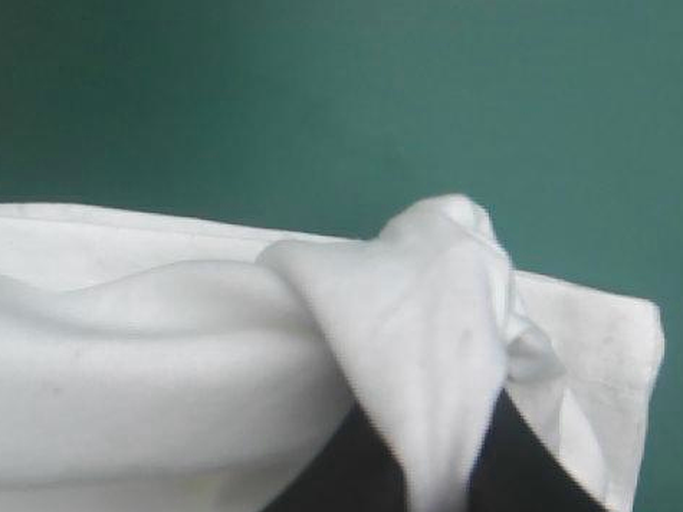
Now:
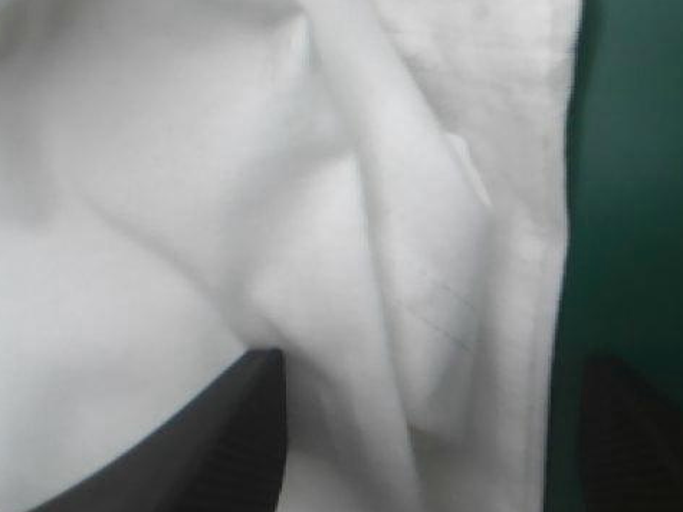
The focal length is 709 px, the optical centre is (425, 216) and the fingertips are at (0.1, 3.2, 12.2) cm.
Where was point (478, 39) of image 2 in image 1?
[599, 355]
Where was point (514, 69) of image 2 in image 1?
[627, 378]
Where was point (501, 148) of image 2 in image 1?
[602, 430]
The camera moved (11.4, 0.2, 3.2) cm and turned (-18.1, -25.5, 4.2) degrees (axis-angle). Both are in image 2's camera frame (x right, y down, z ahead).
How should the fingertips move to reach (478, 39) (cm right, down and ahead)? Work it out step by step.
Same point in image 1: (599, 355)
Lens distortion: small
Corrected for the turn = (599, 355) rotated by (18.1, 25.5, -4.2) degrees = (1007, 101)
Disparity in x = 1007 - 478 = 529 px
Pixels from centre = 1007 - 425 = 582 px
Depth = (focal length * move right - pixels from centre * move ahead) / disparity = (709 * 11.4 - 582 * 3.2) / 529 = (8082.6 - 1862.4) / 529 = 6220.2 / 529 = 11.8 cm
Right of the camera = (x - centre x) * depth / focal length = (478 - 425) * 11.8 / 709 = 0.9 cm
Down from the camera = (y - centre y) * depth / focal length = (39 - 216) * 11.8 / 709 = -2.9 cm
Offset = (right, down, depth) - fingertips = (0.9, -2.9, 11.8) - (0.1, 3.2, 12.2) = (0.8, -6.1, -0.4) cm
Between the fingers? no
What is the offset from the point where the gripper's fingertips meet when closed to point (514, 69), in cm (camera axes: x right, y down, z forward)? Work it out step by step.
Same point in image 1: (627, 378)
Lens distortion: small
Corrected for the turn = (627, 378) rotated by (18.1, 25.5, -4.2) degrees = (1048, 127)
Disparity in x = 1048 - 514 = 534 px
Pixels from centre = 1048 - 425 = 623 px
Depth = (focal length * move right - pixels from centre * move ahead) / disparity = (709 * 11.4 - 623 * 3.2) / 534 = (8082.6 - 1993.6) / 534 = 6089 / 534 = 11.4 cm
Right of the camera = (x - centre x) * depth / focal length = (514 - 425) * 11.4 / 709 = 1.4 cm
Down from the camera = (y - centre y) * depth / focal length = (69 - 216) * 11.4 / 709 = -2.4 cm
Offset = (right, down, depth) - fingertips = (1.4, -2.4, 11.4) - (0.1, 3.2, 12.2) = (1.3, -5.6, -0.8) cm
Between the fingers? no
